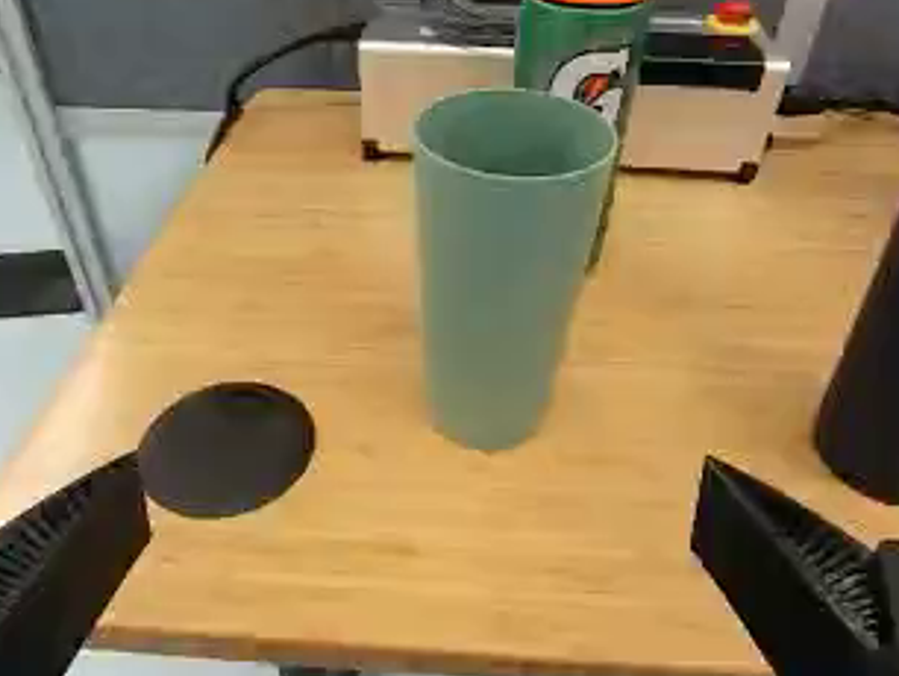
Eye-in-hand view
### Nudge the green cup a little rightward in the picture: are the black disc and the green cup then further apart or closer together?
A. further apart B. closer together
A

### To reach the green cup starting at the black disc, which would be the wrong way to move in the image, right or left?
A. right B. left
B

